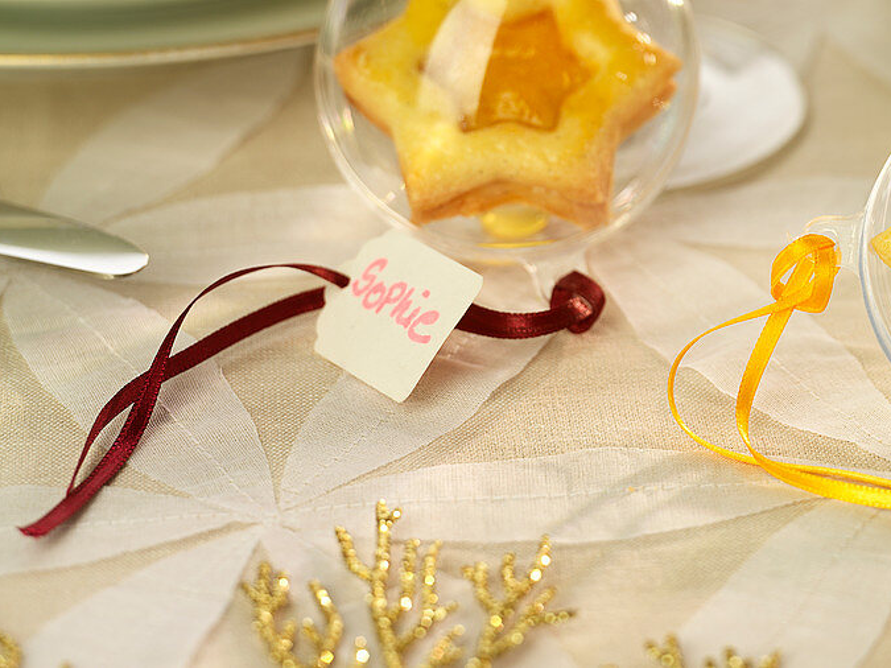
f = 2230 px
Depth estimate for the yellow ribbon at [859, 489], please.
Around 395 mm.
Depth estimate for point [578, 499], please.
Around 400 mm.
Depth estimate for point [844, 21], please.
Around 541 mm.
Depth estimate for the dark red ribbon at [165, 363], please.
Around 425 mm.
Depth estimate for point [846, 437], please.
Around 412 mm.
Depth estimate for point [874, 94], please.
Around 513 mm.
